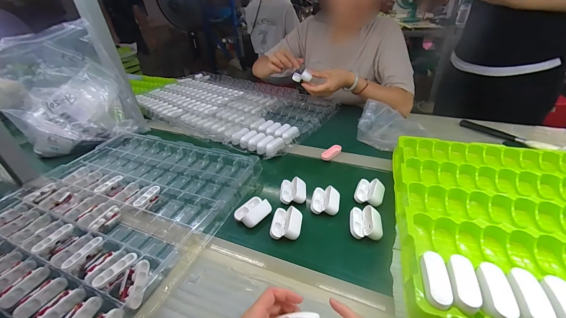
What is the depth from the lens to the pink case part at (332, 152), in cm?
65.3
